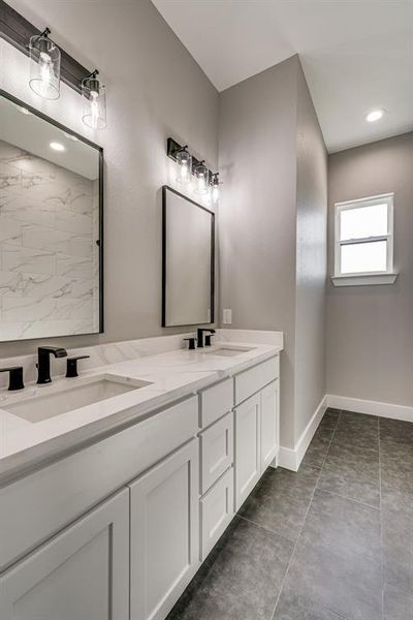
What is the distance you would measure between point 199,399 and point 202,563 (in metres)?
0.78

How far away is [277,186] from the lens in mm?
2012

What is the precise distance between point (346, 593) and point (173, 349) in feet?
4.50

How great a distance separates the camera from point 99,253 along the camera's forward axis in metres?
1.29

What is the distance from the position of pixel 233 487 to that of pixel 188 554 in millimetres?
394

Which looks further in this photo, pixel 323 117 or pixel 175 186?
pixel 323 117

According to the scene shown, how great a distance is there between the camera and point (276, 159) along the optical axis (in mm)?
2021

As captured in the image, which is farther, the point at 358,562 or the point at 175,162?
the point at 175,162

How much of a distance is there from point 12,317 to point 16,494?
2.13 feet

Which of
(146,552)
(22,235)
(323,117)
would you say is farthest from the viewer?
(323,117)

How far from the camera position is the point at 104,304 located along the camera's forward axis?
1.33 meters

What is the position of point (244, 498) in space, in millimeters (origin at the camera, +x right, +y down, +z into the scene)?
(205, 1025, 1479)

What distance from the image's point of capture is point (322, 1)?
1.63 m

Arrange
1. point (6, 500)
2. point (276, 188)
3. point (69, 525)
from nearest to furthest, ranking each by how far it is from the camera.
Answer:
point (6, 500) < point (69, 525) < point (276, 188)

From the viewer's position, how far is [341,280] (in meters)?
3.13

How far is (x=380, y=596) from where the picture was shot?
109 cm

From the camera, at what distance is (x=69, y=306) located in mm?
1169

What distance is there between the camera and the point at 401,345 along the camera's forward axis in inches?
112

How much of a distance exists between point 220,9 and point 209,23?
4.2 inches

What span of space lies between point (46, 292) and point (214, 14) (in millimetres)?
2018

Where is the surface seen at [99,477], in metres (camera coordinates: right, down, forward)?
(-0.27, 0.42, 0.69)

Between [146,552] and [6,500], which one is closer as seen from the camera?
[6,500]

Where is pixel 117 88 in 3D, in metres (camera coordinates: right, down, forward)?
(-0.46, -1.14, 1.40)
